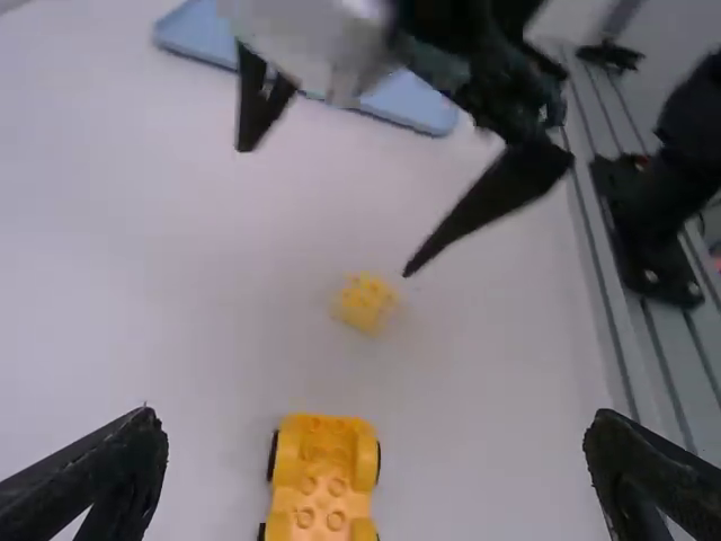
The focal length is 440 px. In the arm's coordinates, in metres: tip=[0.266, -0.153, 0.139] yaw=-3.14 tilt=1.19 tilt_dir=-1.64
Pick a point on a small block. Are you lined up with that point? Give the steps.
Small block: pixel (366, 301)
Where the gripper would land, going straight down: below the image
Gap right in the image ≈ 0.025 m
Gap up in the image ≈ 0.162 m
Image right, in the arm's axes = (cos(yaw), sin(yaw)) = (cos(-3.14), sin(-3.14)) = (-1.000, -0.002)
Image up, in the arm's axes = (-sin(yaw), cos(yaw)) = (0.002, -1.000)
Move = gap right × image right + gap up × image up = 0.025 × (-1.000, -0.002) + 0.162 × (0.002, -1.000) = (-0.025, -0.162) m
New position = tip + move = (0.266, -0.153) + (-0.025, -0.162) = (0.241, -0.315) m
Distance to move = √((-0.025)² + (-0.162)²) = 0.164 m
Lined up (within 0.02 m)? 0.164 ≥ 0.02, so no
